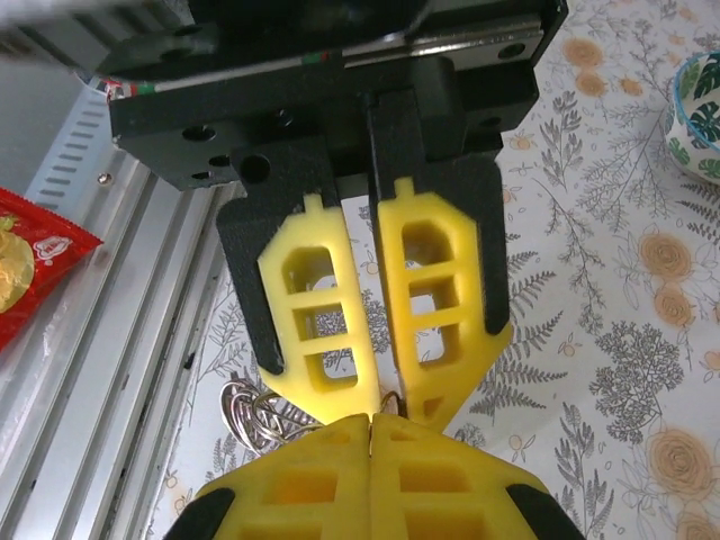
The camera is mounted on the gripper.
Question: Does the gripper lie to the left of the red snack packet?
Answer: no

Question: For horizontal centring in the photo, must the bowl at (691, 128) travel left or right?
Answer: left

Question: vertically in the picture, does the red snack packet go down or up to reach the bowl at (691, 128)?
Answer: up

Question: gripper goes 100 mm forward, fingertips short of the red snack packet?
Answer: yes

